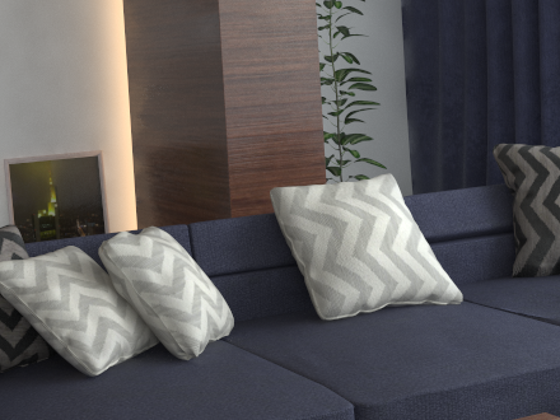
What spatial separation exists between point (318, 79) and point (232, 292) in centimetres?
151

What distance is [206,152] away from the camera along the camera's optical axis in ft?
15.5

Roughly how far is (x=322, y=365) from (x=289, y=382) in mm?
162

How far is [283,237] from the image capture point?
11.8 ft

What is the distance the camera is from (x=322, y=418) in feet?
8.59

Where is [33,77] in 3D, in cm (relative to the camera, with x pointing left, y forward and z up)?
(119, 531, 64)

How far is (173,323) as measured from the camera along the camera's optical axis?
9.83 feet

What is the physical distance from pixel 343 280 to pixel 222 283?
370mm

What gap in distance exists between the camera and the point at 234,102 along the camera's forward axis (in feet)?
14.9

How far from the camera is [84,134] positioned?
5463 mm

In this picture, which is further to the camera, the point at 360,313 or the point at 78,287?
the point at 360,313

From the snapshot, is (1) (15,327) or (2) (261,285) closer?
(1) (15,327)

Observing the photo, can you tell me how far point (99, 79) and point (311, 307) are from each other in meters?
2.29

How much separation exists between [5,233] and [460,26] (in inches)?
130

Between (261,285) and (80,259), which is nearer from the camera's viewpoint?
(80,259)

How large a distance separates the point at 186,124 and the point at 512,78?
1676mm

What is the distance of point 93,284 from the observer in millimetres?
3018

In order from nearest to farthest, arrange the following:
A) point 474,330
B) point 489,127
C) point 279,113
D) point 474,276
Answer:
point 474,330 → point 474,276 → point 279,113 → point 489,127

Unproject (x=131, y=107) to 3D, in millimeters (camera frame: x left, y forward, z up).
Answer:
(719, 5414, 495)

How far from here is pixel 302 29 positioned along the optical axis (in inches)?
184

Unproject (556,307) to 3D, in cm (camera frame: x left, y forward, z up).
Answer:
(-81, 350, -28)

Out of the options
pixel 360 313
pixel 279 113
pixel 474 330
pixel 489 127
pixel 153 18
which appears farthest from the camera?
pixel 489 127

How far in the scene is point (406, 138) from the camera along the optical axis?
20.5 ft
